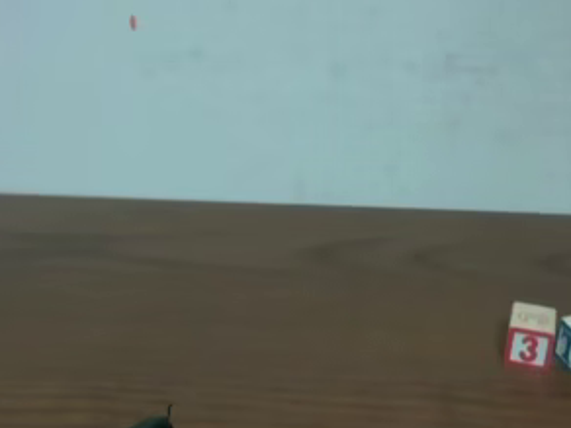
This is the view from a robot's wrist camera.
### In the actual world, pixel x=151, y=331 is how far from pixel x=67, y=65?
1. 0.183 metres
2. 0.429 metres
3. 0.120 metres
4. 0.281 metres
4.

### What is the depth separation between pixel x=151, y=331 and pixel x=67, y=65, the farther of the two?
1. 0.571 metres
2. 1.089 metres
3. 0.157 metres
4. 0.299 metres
3.

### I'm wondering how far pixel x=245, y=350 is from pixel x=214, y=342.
0.023 metres

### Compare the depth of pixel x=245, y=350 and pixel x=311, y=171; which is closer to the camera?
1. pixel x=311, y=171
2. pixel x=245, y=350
2.

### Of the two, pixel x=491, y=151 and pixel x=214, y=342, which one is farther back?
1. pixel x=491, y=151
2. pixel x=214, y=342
1.

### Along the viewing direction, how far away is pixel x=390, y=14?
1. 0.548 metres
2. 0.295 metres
1.

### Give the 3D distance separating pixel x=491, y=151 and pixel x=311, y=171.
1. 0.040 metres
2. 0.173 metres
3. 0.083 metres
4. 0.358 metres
2.

